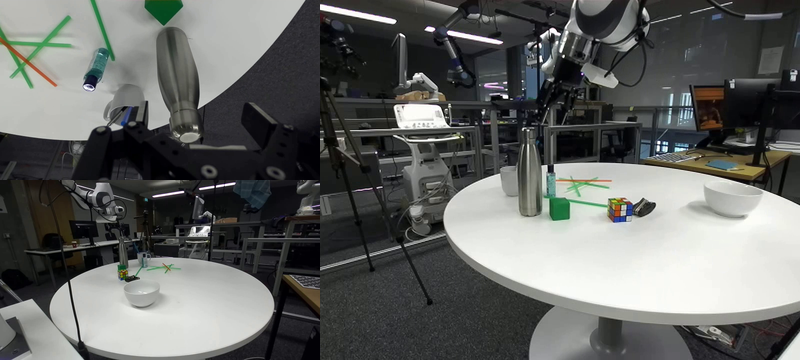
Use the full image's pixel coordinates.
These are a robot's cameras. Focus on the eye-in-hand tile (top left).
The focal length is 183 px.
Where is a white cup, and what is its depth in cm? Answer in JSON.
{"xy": [129, 96], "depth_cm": 49.1}
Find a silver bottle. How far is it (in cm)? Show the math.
Location: (177, 72)
Opposite edges: (159, 87), (199, 81)
Apparent size = √((199 − 159)² + (87 − 81)²) = 40 px
Real size ≈ 6.0 cm
Distance = focal length × real size / apparent size = 183 × 6.0 / 40 = 27.4 cm
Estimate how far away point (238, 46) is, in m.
0.452
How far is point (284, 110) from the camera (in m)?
1.868
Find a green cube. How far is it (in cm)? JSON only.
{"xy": [164, 10], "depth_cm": 34.7}
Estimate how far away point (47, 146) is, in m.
2.618
